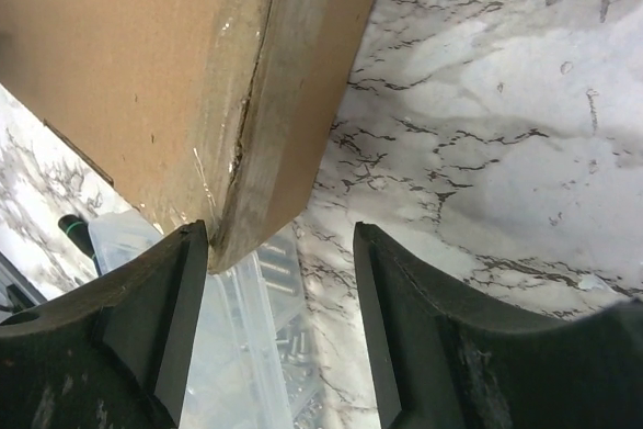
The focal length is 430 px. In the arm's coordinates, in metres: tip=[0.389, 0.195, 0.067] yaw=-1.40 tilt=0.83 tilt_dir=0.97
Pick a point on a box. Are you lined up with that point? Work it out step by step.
Box: pixel (181, 42)
Where the gripper would land if lowered straight down: (355, 191)
Error right in the picture ≈ -0.026 m
Error up in the picture ≈ 0.063 m
Picture right, in the arm's axes = (cos(yaw), sin(yaw)) = (cos(-1.40), sin(-1.40)) = (0.170, -0.985)
Picture up, in the arm's axes = (-sin(yaw), cos(yaw)) = (0.985, 0.170)
Move = error right × picture right + error up × picture up = -0.026 × (0.170, -0.985) + 0.063 × (0.985, 0.170) = (0.058, 0.036) m
Target = tip + move = (0.389, 0.195) + (0.058, 0.036) = (0.447, 0.231) m
Distance to move = √(0.058² + 0.036²) = 0.068 m
Lined up (within 0.02 m)? 0.068 ≥ 0.02, so no
